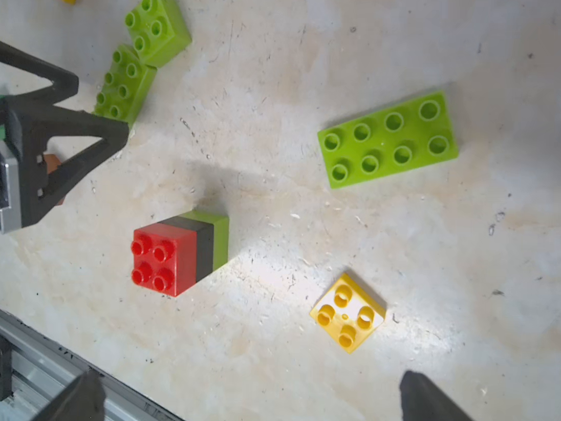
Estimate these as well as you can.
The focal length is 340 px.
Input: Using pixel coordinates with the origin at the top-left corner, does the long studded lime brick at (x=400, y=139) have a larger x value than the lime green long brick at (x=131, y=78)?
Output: Yes.
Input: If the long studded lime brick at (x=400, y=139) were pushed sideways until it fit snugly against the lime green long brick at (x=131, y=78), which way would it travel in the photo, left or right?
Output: Left.
